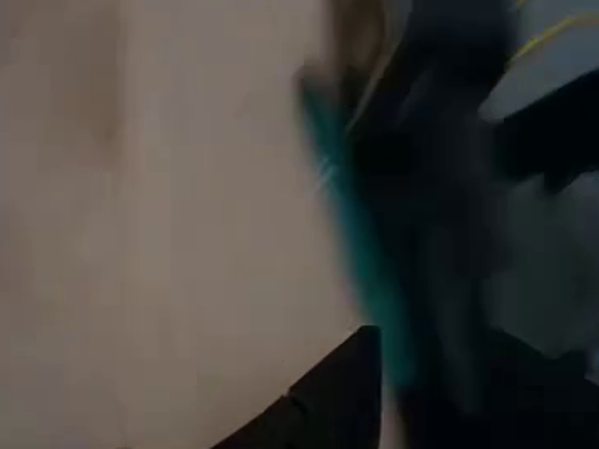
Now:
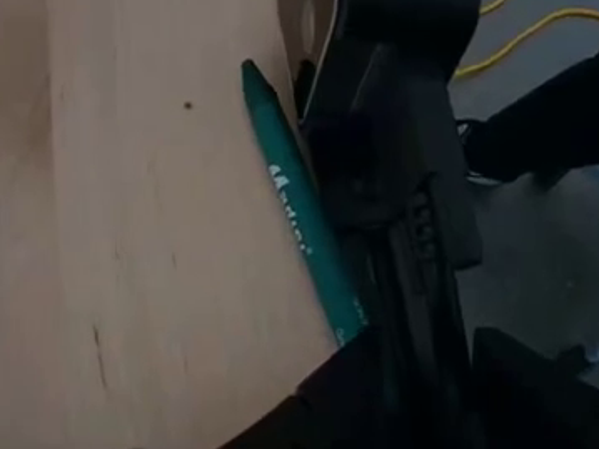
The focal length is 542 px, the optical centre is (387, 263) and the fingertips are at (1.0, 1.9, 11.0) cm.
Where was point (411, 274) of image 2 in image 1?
[443, 275]
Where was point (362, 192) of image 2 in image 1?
[403, 187]
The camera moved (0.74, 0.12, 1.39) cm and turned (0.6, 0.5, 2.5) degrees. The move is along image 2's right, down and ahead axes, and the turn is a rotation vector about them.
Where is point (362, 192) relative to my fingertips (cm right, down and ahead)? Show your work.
Match in image 1: (403, 187)
Lens distortion: small
Corrected for the turn = (403, 187) rotated by (-0.6, -0.5, -2.5) degrees = (395, 192)
Shift in x = 395 − 362 = 33 px
Pixels from centre = 395 − 387 = 8 px
Depth = (focal length × move right − pixels from centre × move ahead) ÷ shift = (542 × 0.74 − 8 × 1.39) ÷ 33 = (401.08 − 11.12) ÷ 33 = 389.96 ÷ 33 = 11.8 cm
Right of the camera = (x − centre x) × depth ÷ focal length = (362 − 387) × 11.8 ÷ 542 = -0.5 cm
Down from the camera = (y − centre y) × depth ÷ focal length = (192 − 263) × 11.8 ÷ 542 = -1.5 cm
Offset = (right, down, depth) − fingertips = (-0.5, -1.5, 11.8) − (1.0, 1.9, 11.0) = (-1.5, -3.4, 0.8) cm
Would closing now pinch that exact spot? no
